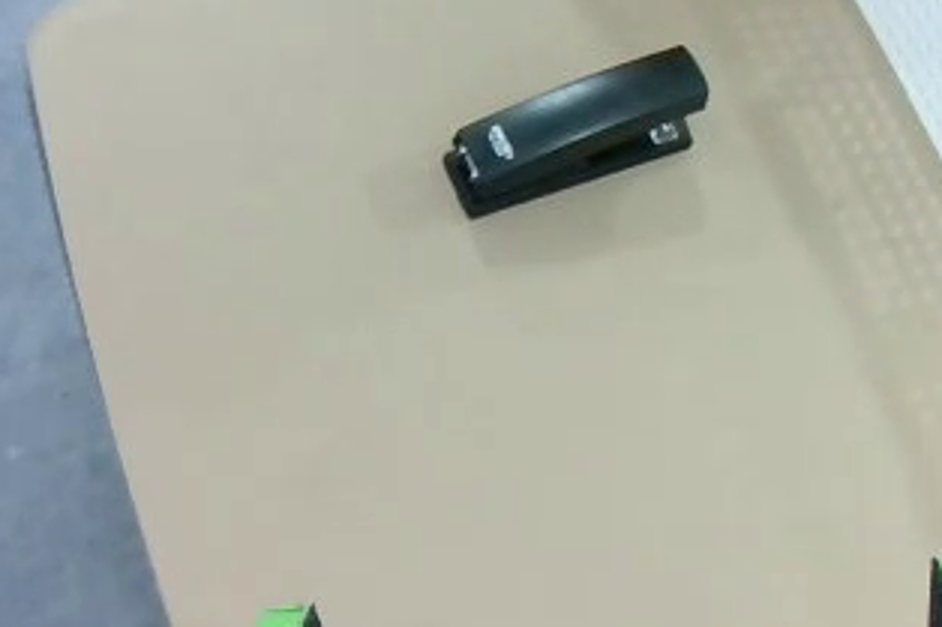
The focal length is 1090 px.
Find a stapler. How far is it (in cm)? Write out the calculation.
Pixel: (574, 130)
Edges: (447, 175), (709, 88)
Apparent size = √((709 - 447)² + (175 - 88)²) = 276 px
Actual size ≈ 12.2 cm
Distance from the camera = focal length × actual size / apparent size = 1090 × 12.2 / 276 = 48.2 cm
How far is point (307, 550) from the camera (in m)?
0.42
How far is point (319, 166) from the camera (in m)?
0.48
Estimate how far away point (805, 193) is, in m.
0.53
